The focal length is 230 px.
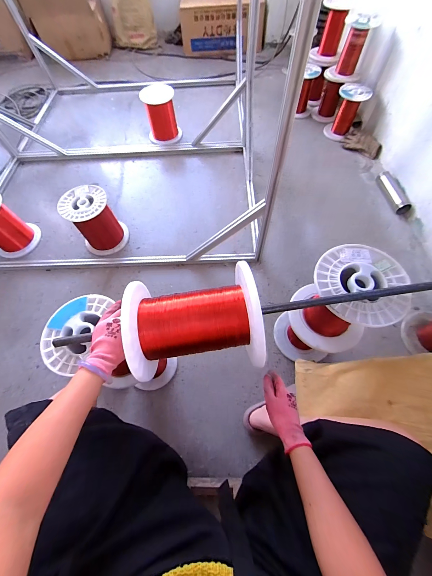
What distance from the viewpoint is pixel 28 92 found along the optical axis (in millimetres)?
1794

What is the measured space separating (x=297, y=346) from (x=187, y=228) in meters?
0.722

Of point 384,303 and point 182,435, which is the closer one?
point 384,303

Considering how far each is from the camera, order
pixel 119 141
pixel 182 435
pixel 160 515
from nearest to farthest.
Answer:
1. pixel 160 515
2. pixel 182 435
3. pixel 119 141

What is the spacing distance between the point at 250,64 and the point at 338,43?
74.3 centimetres

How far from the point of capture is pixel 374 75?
4.272 feet

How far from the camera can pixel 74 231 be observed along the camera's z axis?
3.814ft

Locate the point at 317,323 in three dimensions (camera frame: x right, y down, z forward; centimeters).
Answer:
(29.4, 10.4, 67.6)

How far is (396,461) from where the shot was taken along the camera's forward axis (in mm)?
405

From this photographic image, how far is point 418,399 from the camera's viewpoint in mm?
467

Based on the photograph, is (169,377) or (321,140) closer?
(169,377)

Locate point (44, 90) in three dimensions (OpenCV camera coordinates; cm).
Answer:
(-130.0, -149.6, 176.2)

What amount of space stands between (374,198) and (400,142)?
29.0cm

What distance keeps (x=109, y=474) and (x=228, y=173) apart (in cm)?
136.1

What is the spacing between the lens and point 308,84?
4.607 feet

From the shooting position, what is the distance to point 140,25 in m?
1.889

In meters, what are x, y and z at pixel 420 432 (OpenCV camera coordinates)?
(0.399, 0.281, 0.453)

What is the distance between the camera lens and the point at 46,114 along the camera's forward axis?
1642 millimetres

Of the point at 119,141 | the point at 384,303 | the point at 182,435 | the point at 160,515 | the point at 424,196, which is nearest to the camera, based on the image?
the point at 160,515

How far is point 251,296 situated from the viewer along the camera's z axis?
0.391 meters

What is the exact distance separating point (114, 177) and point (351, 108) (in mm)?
1388

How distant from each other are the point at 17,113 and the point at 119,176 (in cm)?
102.2

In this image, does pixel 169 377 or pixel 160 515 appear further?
pixel 169 377
